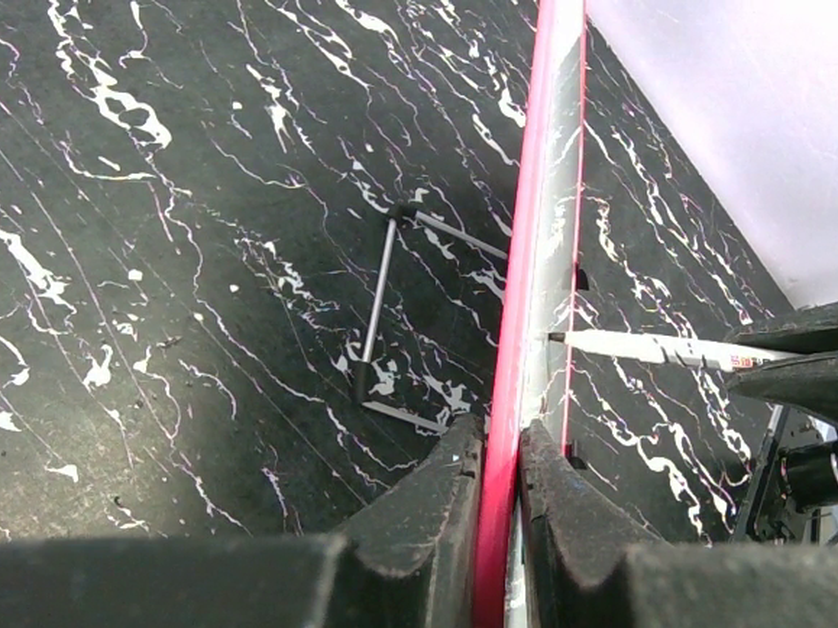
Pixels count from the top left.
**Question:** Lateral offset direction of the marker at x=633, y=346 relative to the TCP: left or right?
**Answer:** right

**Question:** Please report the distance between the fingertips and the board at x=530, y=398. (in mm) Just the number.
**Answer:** 18

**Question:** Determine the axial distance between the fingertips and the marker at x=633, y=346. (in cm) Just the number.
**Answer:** 6.2

